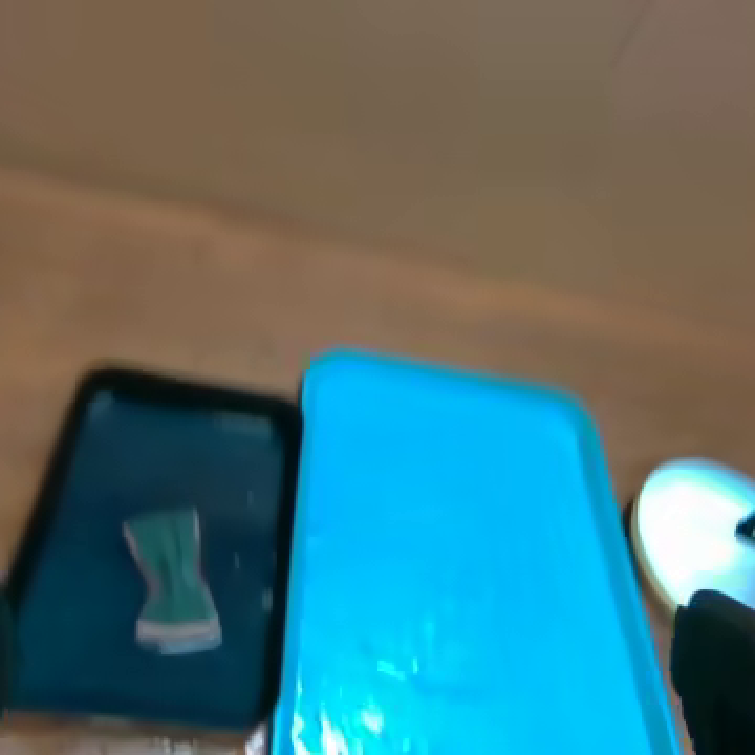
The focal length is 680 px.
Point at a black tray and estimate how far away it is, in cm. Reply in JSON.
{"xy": [168, 441], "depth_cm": 56.9}
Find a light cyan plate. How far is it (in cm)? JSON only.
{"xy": [466, 642], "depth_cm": 52.6}
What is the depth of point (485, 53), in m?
0.648
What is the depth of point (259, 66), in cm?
66.3
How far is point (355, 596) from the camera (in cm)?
52.8
